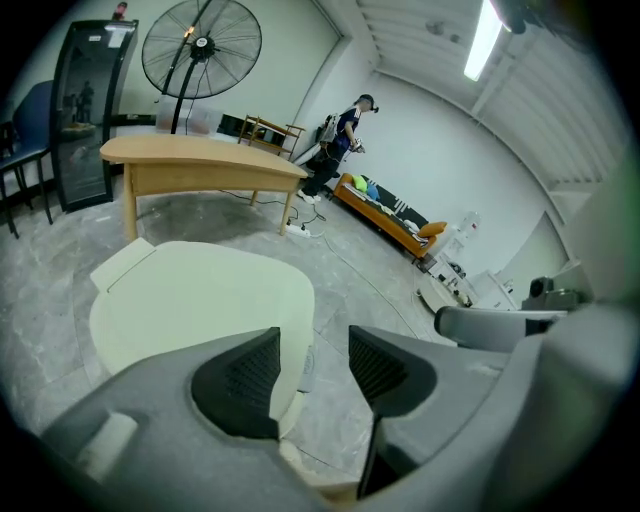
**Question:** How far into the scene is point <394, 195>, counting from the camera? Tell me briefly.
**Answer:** The range from the camera to point <394, 195> is 241.6 cm.

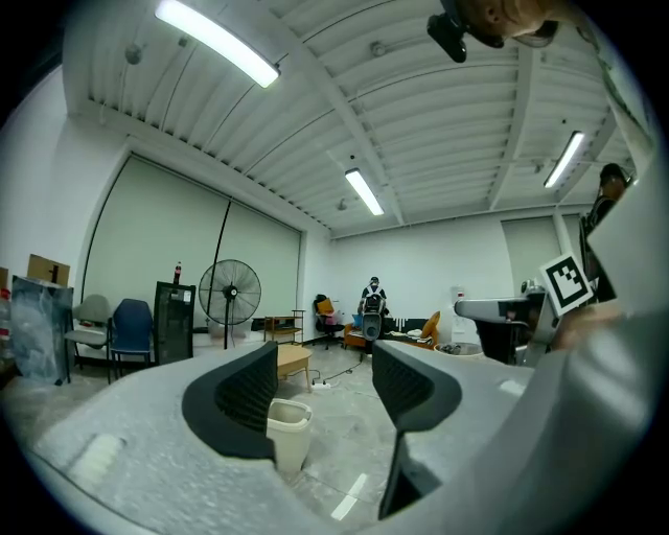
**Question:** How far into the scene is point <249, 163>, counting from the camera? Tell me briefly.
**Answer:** The range from the camera to point <249, 163> is 199.8 cm.

